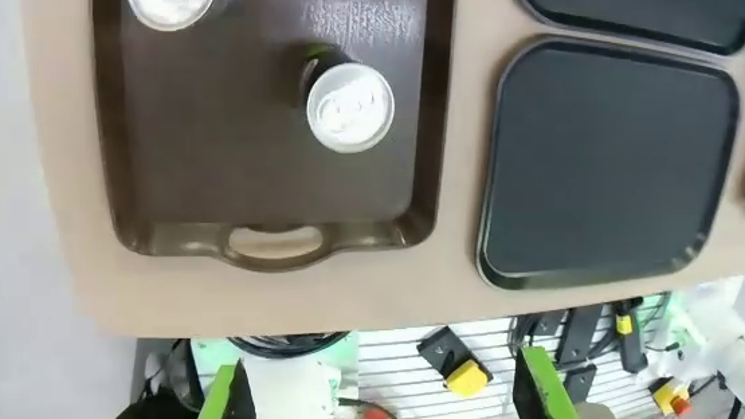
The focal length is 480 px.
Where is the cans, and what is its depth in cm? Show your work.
Pixel: (351, 108)
Opposite edges: (321, 142), (365, 65)
Apparent size = sqrt((365 - 321)^2 + (142 - 65)^2) = 89 px
True size: about 5.2 cm
Depth = focal length * true size / apparent size = 480 * 5.2 / 89 = 28.0 cm
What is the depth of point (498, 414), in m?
0.875
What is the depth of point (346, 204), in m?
0.437
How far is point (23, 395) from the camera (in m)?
1.518
